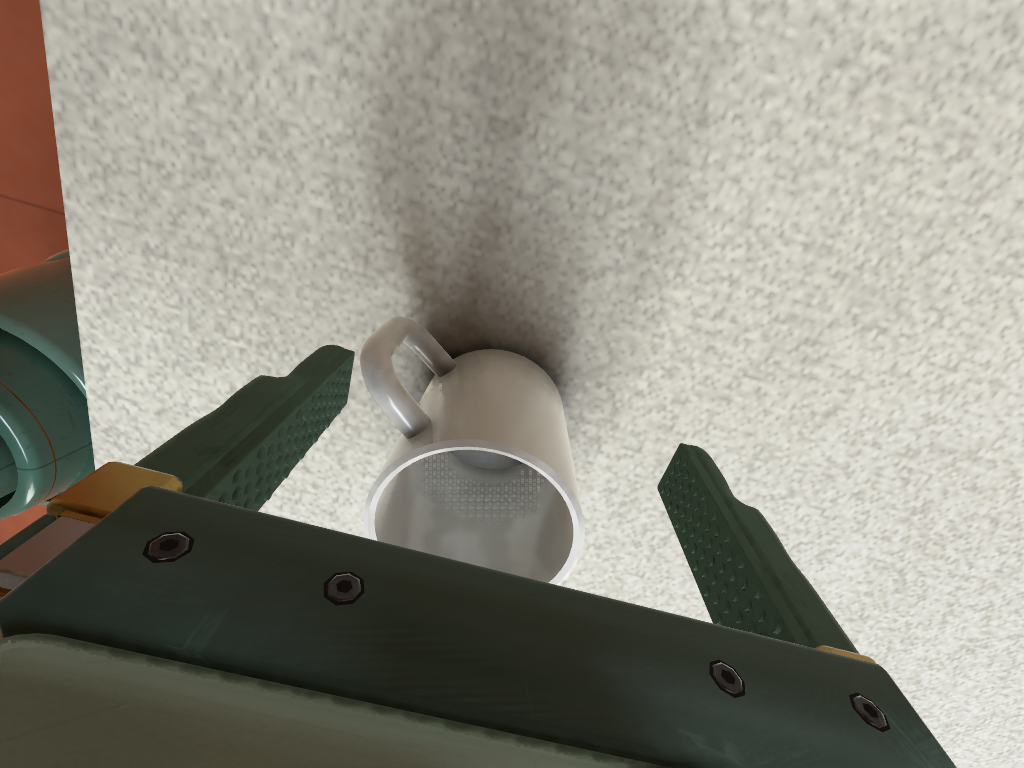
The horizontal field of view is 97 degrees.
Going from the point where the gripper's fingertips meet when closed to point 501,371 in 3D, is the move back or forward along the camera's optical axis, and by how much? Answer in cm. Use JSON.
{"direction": "forward", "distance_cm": 5.1}

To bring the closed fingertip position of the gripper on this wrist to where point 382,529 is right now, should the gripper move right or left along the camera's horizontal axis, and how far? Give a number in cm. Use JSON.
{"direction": "left", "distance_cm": 5.0}

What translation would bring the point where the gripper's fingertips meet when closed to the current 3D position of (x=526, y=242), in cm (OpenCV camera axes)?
(0.6, -8.0, 6.0)

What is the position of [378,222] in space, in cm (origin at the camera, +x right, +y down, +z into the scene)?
(-6.2, -7.5, 21.1)

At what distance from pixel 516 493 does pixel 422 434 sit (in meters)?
0.092

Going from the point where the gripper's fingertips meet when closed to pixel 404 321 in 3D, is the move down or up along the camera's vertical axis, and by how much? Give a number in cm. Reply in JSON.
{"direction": "up", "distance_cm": 3.9}

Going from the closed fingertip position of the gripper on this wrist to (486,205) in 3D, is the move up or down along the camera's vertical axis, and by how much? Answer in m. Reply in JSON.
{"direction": "up", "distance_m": 0.095}

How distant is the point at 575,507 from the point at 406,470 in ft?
0.275

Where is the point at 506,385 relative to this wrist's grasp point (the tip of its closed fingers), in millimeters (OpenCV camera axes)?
(-3, -12, 38)

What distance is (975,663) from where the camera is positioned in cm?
31.8

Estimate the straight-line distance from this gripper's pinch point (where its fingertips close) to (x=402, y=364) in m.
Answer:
0.108

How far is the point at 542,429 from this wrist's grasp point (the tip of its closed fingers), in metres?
0.021

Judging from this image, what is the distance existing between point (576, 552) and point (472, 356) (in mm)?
105

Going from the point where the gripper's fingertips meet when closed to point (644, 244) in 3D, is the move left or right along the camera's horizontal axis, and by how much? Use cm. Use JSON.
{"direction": "right", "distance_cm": 6.1}

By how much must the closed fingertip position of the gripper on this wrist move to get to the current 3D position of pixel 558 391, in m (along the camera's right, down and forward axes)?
(0.024, -0.009, 0.091)

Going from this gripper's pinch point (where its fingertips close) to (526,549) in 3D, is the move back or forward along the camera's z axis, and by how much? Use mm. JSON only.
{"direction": "forward", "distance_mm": 44}

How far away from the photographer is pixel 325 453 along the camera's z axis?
10.45 inches

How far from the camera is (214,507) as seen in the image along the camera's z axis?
0.060 metres

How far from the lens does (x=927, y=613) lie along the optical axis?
0.983 feet

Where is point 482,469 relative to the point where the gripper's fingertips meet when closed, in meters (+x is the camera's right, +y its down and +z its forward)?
(-0.018, 0.036, 0.104)
